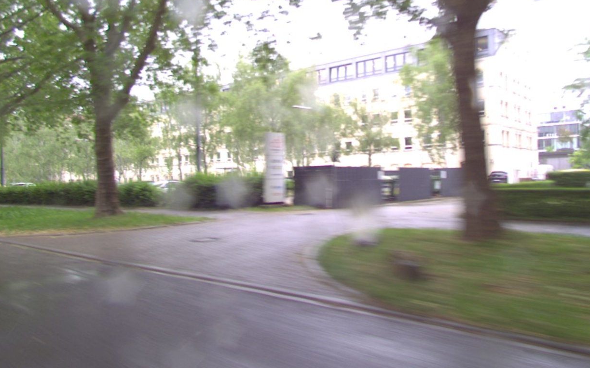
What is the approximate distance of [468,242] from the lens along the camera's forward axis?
8.30m

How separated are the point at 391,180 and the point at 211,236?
56.0 feet

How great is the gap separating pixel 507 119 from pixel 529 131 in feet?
34.7

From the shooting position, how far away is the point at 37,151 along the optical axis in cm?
7551

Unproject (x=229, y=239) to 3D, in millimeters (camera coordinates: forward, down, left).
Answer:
(11986, 1319, 1595)

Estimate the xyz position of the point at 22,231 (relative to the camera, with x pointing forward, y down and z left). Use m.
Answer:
(16.65, 1.55, 9.11)

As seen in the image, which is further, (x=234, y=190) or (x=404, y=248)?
(x=234, y=190)

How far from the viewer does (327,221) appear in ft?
46.2

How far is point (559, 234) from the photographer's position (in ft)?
28.0

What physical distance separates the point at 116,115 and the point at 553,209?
51.1 ft

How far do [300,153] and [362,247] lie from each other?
31.2 meters

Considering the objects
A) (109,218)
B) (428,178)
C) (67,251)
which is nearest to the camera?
(67,251)

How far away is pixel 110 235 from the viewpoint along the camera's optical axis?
14.3 m

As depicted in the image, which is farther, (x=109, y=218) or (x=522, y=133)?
(x=522, y=133)

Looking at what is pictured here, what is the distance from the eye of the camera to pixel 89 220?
1773 cm

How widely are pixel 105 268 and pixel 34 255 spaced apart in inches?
338

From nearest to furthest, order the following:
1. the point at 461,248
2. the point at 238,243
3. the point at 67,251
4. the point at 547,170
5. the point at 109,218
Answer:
1. the point at 461,248
2. the point at 238,243
3. the point at 67,251
4. the point at 109,218
5. the point at 547,170

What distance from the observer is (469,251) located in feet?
25.9

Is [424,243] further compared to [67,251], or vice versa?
[67,251]

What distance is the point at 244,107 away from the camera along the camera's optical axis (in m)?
38.7

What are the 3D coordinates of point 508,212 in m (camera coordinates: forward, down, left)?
(8.95, 0.52, -4.07)

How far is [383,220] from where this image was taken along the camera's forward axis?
13.6m

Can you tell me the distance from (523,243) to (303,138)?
1229 inches
